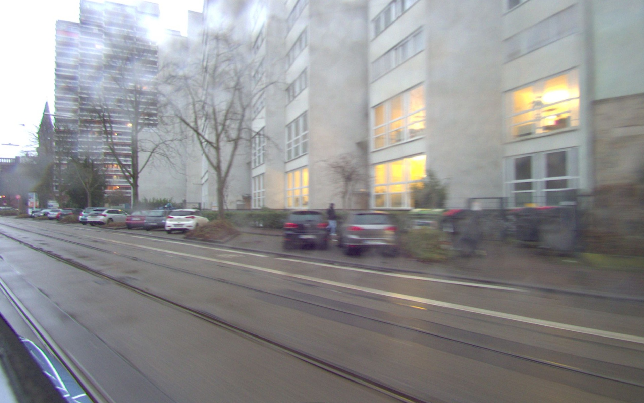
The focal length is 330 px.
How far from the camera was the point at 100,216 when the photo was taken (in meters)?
27.6

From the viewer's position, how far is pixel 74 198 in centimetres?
5118

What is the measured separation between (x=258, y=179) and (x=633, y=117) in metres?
24.6

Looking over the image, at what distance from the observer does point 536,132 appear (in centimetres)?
1761

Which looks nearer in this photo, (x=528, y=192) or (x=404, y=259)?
(x=404, y=259)

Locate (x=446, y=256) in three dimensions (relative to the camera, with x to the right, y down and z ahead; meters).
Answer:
(3.66, 1.54, 9.44)

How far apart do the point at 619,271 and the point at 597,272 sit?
0.40 meters

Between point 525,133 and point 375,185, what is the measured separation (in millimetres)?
8802

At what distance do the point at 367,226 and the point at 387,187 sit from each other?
35.8 feet

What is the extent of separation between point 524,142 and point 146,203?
3893 centimetres

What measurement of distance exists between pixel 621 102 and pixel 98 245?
21261mm

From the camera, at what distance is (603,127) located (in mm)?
12582

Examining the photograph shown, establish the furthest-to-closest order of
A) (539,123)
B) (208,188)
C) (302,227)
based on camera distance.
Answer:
(208,188) > (539,123) > (302,227)

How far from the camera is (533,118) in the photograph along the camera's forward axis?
17.7 metres

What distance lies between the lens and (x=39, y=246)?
13469 millimetres

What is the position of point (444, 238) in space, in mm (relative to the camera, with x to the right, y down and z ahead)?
(3301, 966, 8653)

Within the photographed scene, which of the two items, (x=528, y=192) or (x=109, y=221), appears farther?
(x=109, y=221)

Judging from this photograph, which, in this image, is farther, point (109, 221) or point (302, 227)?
point (109, 221)

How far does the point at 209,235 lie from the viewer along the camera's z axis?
15.5 metres

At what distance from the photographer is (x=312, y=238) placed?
1195 cm

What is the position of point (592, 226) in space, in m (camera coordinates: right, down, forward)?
(7.17, 0.65, 8.73)

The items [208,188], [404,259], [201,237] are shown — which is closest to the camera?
[404,259]

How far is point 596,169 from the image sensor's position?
41.5ft
